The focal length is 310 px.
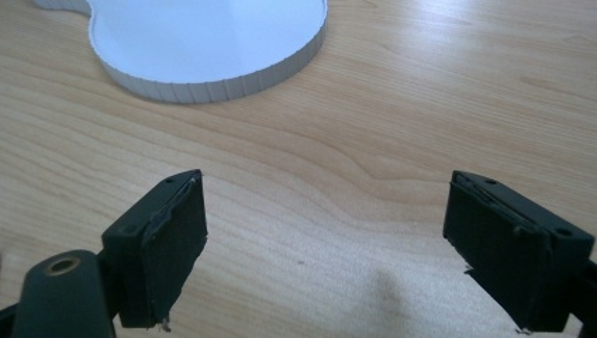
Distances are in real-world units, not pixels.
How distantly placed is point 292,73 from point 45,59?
0.174 m

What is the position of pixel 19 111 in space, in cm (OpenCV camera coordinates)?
(-17.0, -3.5, 18.5)

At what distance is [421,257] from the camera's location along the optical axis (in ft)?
0.439

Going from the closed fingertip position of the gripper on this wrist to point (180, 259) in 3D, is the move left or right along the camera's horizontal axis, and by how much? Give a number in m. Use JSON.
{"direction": "left", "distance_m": 0.039}

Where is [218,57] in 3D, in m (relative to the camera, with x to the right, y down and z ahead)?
(-0.049, -0.069, 0.190)

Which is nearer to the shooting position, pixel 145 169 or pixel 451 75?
pixel 145 169

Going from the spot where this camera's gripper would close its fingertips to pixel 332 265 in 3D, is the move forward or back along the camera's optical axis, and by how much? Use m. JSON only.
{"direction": "forward", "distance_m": 0.020}

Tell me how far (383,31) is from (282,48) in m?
0.083

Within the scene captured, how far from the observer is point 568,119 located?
176 mm

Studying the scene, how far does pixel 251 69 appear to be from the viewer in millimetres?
182

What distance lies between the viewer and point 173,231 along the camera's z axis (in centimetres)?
7.4

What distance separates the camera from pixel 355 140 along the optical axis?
16.9 centimetres

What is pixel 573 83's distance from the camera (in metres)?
0.192

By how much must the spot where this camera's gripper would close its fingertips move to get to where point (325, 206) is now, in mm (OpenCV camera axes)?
(5, 12, 35)

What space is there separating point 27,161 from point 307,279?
163 millimetres

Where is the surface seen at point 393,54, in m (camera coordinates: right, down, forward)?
(0.066, -0.079, 0.210)

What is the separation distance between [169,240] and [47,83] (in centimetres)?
19.8

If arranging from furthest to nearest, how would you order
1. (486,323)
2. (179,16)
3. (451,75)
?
(179,16) > (451,75) > (486,323)

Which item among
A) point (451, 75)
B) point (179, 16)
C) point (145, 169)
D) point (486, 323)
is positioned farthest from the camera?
point (179, 16)

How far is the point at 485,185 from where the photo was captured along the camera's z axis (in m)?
0.080

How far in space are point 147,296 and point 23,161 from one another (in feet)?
0.519

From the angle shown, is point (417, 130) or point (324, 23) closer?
point (417, 130)

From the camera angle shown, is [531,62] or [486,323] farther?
[531,62]

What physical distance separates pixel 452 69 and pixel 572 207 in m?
0.105

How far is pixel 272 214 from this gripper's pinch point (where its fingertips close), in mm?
42

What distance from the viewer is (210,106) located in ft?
0.608

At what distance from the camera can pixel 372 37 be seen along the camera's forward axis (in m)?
0.221
